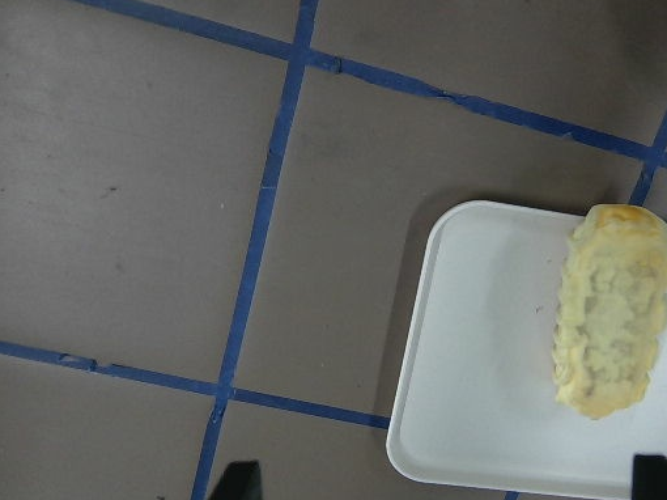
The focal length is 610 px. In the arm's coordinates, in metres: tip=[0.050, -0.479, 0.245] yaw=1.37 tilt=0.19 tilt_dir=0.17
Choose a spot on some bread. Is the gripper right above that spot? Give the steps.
Bread: pixel (620, 265)
Spot straight below the gripper: (388, 231)
Error right in the image ≈ 0.136 m
Error up in the image ≈ -0.014 m
Image right, in the arm's axes = (cos(yaw), sin(yaw)) = (cos(1.37), sin(1.37)) = (0.199, 0.980)
Image up, in the arm's axes = (-sin(yaw), cos(yaw)) = (-0.980, 0.199)
Move = error right · image right + error up · image up = 0.136 · (0.199, 0.980) + (-0.014) · (-0.980, 0.199) = (0.041, 0.130) m
Target = tip + move = (0.050, -0.479) + (0.041, 0.130) = (0.091, -0.349) m
Distance to move = √(0.041² + 0.130²) = 0.136 m
Lined up (within 0.02 m)? 0.136 ≥ 0.02, so no
